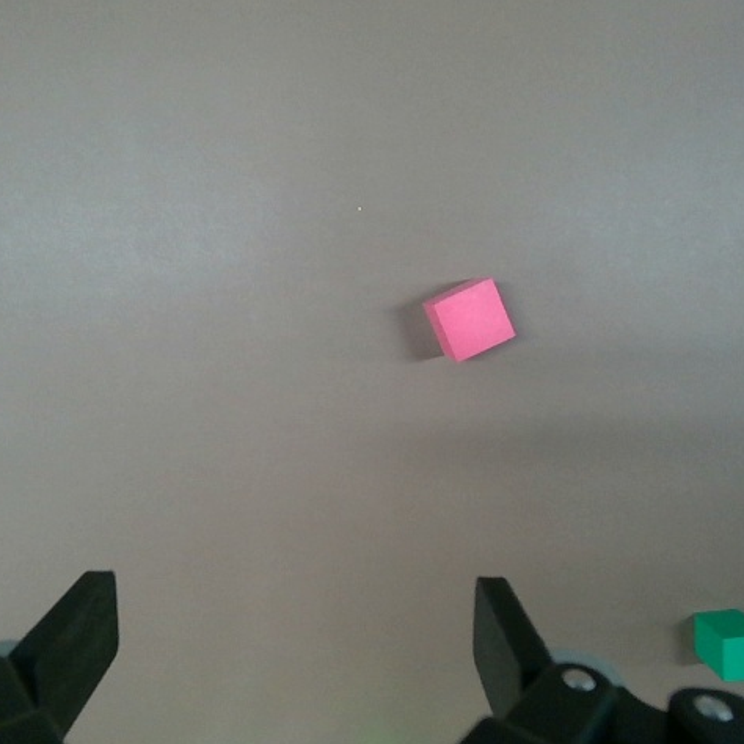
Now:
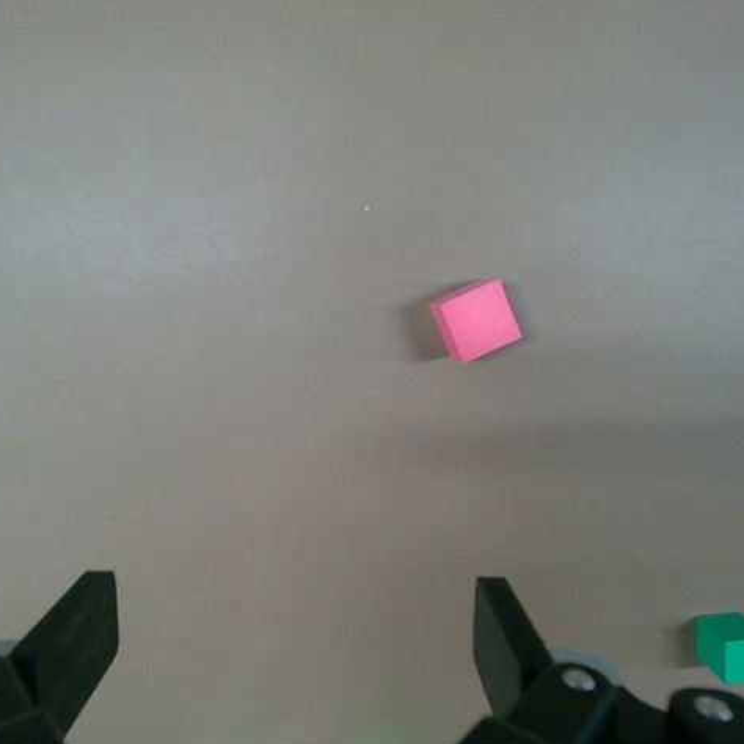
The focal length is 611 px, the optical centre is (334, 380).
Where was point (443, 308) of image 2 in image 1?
[436, 307]
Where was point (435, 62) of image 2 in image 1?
[426, 62]
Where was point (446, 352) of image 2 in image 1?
[440, 351]
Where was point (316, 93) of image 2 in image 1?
[308, 94]
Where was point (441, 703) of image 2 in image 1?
[440, 703]
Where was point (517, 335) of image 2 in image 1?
[510, 333]
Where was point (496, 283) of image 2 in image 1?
[490, 282]
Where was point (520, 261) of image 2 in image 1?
[513, 260]
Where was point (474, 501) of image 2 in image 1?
[470, 500]
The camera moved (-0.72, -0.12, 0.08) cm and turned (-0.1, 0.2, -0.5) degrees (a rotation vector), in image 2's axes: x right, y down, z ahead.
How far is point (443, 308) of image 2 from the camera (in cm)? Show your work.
Same point in image 1: (436, 307)
Lens distortion: small
Without the rotation = (436, 307) rotated by (0.1, -0.2, 0.5) degrees = (434, 307)
Shift in x = 434 - 443 = -9 px, too small to triangulate
Depth ≈ 55.8 cm
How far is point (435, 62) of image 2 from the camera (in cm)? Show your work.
Same point in image 1: (426, 62)
Lens distortion: small
Without the rotation = (426, 62) rotated by (0.1, -0.2, 0.5) degrees = (427, 62)
Shift in x = 427 - 435 = -8 px, too small to triangulate
Depth ≈ 58.1 cm
